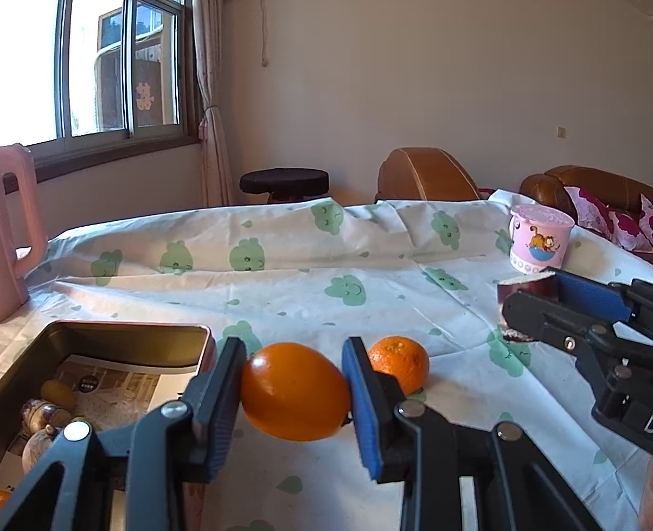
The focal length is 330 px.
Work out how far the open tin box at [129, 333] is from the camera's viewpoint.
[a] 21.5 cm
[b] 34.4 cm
[a]
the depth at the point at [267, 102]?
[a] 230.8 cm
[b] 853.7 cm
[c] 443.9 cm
[a]
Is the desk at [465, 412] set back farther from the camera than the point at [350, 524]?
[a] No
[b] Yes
[b]
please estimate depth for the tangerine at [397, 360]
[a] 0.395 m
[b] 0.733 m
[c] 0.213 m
[c]
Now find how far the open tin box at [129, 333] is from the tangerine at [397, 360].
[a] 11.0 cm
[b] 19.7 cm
[b]
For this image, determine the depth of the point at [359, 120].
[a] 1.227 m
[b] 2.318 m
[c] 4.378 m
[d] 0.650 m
[b]
